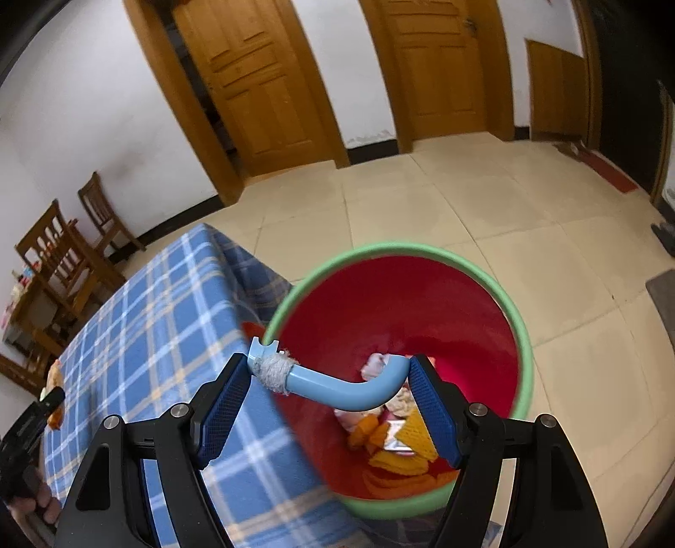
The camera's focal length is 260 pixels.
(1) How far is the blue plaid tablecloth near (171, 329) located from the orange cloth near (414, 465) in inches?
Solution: 13.9in.
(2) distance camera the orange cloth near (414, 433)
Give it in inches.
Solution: 12.7in.
